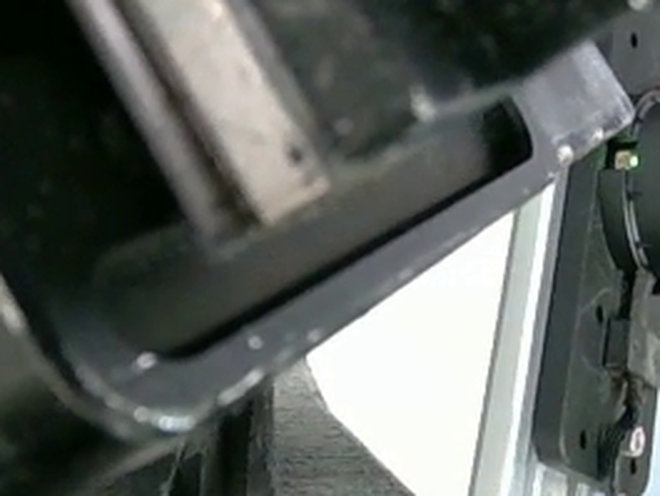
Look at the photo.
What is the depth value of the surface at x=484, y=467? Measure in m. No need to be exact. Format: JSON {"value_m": 0.28}
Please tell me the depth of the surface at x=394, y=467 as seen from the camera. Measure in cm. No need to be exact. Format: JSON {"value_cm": 25}
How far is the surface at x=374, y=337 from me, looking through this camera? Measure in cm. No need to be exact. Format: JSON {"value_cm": 24}
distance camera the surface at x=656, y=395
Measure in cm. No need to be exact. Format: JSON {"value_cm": 35}
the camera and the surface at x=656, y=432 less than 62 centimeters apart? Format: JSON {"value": true}
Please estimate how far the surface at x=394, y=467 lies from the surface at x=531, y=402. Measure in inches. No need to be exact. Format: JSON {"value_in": 3}
